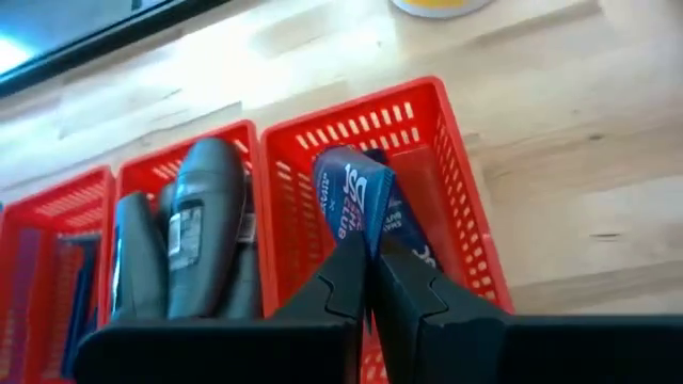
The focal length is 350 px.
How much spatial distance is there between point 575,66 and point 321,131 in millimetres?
175

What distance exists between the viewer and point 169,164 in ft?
0.822

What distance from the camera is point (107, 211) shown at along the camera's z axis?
0.241 metres

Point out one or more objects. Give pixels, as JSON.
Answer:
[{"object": "blue tube", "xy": [354, 203]}]

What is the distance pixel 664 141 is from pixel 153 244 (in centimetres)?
30.9

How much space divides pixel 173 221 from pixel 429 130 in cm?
17.0

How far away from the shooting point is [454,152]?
0.184 m

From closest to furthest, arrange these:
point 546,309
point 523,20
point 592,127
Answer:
point 546,309 → point 592,127 → point 523,20

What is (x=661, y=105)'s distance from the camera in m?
0.207

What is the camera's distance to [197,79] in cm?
34.0

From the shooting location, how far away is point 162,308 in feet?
0.642

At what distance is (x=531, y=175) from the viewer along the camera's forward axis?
21.7 cm

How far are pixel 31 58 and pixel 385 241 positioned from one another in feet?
1.767

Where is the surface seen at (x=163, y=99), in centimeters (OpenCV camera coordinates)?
(-17.8, -9.3, 34.6)

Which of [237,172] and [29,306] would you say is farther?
[29,306]

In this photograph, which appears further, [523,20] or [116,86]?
[116,86]

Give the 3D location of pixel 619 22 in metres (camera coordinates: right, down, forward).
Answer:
(0.187, -0.113, 0.230)

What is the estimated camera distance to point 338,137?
228 millimetres
